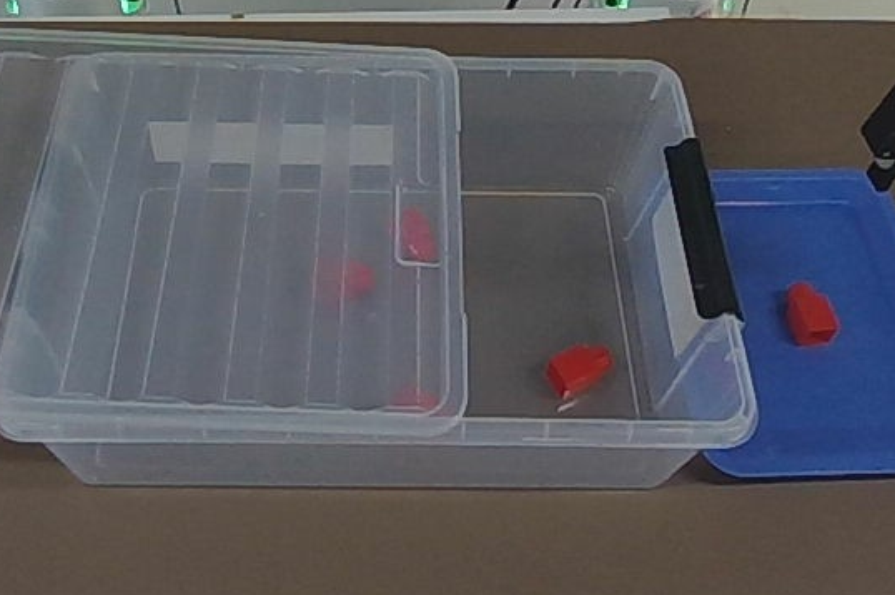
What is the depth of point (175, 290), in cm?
81.5
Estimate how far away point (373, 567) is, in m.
0.867
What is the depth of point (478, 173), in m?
1.120
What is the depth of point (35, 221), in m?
0.851
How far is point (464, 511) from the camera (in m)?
0.897
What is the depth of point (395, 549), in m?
0.878
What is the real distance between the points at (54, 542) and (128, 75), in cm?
42.1
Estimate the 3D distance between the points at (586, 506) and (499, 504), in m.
0.076
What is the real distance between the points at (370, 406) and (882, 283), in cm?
58.6
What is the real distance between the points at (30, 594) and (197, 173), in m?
0.377
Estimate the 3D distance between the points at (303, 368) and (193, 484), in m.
0.208
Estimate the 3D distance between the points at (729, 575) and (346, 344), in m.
0.392
